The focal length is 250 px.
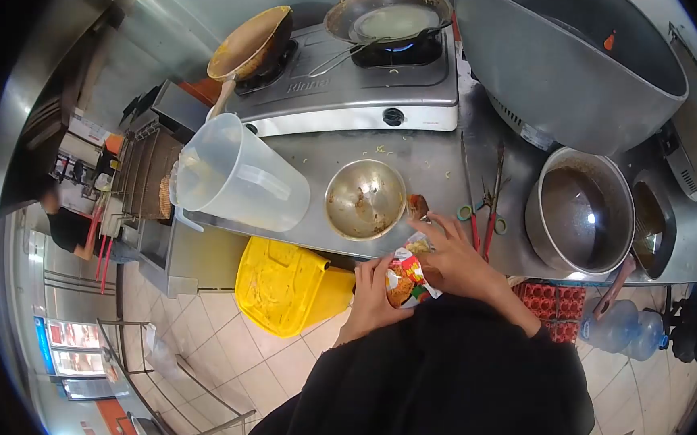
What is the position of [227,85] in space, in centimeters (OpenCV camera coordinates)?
(-31.0, -33.1, 50.8)

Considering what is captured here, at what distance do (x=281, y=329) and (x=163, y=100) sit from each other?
939 mm

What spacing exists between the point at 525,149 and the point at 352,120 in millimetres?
398

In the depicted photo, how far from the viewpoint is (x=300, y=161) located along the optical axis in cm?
64.1

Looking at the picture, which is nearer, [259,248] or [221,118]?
[221,118]

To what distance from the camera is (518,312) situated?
26.0 centimetres

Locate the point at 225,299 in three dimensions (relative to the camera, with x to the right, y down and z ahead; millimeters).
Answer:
(-925, 607, 1618)

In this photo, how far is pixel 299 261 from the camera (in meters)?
0.898

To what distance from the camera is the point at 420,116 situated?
475mm

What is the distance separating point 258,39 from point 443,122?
627 millimetres

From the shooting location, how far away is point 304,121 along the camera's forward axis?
0.577 meters

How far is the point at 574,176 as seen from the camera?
336 mm

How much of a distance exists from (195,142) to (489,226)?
2.051ft

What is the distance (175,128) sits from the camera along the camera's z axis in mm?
710

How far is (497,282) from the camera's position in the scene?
26.6 cm

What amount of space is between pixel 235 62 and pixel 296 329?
3.093ft

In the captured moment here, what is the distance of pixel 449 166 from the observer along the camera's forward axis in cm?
49.4

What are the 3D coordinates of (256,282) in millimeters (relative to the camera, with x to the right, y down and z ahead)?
(-394, 275, 986)

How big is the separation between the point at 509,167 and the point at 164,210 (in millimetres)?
1100
